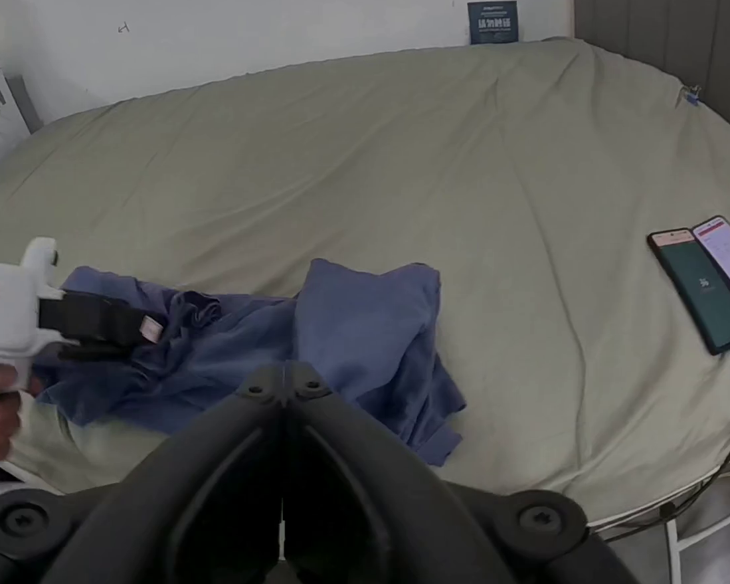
Along the camera's viewing axis, the spot at pixel (369, 234) is 42.7 centimetres out.
The z-distance from the camera to the spot at pixel (354, 86) is 76.5 centimetres.
In this image, the depth of the spot at pixel (42, 59) is roughly 91.5 centimetres.
